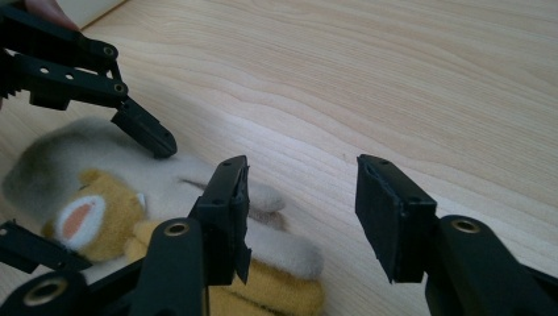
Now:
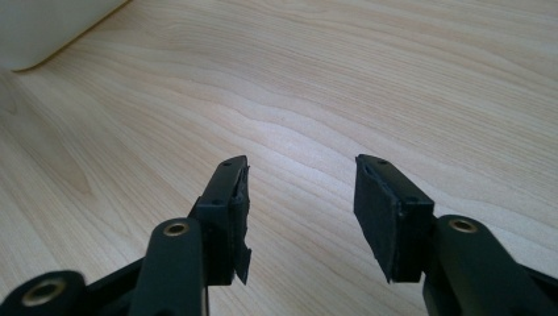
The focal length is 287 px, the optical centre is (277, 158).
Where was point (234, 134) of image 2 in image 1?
[229, 114]
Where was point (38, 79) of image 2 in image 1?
hidden
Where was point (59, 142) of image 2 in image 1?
[66, 123]
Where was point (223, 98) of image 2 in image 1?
[218, 84]
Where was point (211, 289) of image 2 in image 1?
hidden
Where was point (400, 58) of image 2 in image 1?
[371, 52]
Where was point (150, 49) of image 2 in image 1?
[149, 42]
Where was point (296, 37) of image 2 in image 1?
[282, 34]
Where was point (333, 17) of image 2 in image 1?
[314, 18]
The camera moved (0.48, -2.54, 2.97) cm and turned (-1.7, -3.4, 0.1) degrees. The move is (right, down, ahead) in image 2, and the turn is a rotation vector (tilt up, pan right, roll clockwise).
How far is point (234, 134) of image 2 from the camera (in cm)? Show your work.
Same point in image 1: (229, 114)
Lens distortion: small
Without the rotation = (229, 114) rotated by (1.7, 3.4, -0.1) degrees = (246, 106)
Disparity in y = 106 - 134 = -28 px
Pixels from centre = 106 - 158 = -52 px
Depth = (focal length * move down - pixels from centre * move ahead) / disparity = (287 * (-2.54) - (-52) * 2.97) / (-28) = (-728.98 - (-154.44)) / (-28) = -574.54 / (-28) = 20.5 cm
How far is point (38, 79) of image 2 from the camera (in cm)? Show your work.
Same point in image 1: hidden, so can't triangulate
Estimated depth ≈ 27.8 cm
